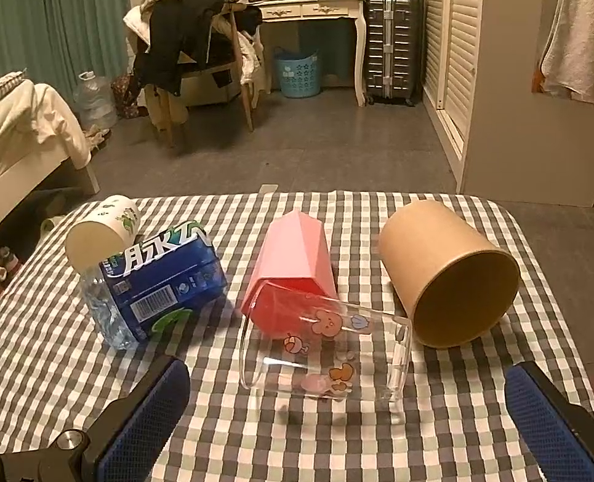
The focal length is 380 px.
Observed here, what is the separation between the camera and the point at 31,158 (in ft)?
4.026

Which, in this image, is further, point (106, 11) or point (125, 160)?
point (106, 11)

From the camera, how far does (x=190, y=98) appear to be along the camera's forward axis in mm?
2389

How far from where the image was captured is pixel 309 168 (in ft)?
5.395

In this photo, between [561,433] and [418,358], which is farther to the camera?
[418,358]

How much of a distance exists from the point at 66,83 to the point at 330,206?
3.766 metres

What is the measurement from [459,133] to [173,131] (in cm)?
165.6

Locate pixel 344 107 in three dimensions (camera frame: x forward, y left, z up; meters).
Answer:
(2.279, -0.282, 0.844)

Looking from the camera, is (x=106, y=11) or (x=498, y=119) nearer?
(x=498, y=119)

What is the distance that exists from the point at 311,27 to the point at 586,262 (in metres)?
2.238

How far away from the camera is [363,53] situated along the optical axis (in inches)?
82.30

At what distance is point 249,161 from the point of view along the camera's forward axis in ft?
5.725

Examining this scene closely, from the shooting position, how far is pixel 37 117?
48.01 inches

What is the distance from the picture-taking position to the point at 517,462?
177mm

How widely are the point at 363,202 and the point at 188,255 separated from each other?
219 millimetres

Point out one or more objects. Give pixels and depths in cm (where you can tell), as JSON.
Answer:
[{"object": "pink cup", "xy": [290, 263], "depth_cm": 26.3}, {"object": "brown paper cup", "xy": [447, 266]}]

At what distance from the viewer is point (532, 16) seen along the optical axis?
868 millimetres

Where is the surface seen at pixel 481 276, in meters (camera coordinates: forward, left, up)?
(0.272, -0.144, -0.028)
